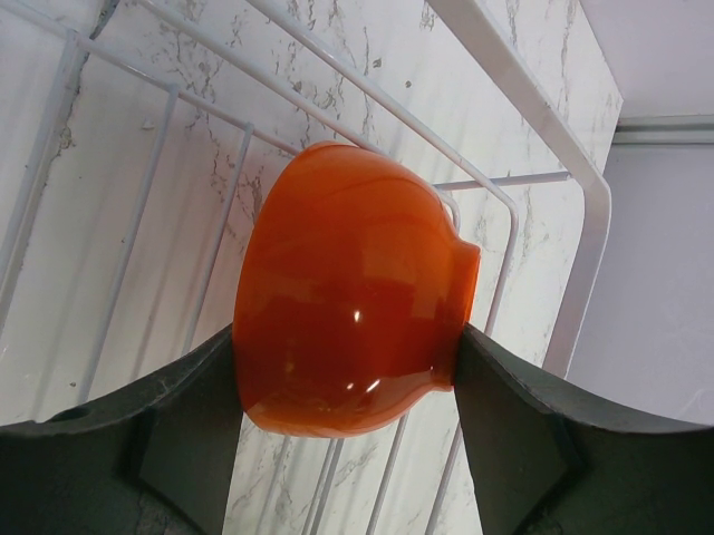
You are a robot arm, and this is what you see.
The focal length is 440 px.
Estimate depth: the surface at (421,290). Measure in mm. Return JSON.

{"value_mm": 124}

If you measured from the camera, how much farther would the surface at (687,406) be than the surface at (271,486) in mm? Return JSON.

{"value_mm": 241}

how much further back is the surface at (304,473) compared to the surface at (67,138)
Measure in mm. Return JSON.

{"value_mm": 111}

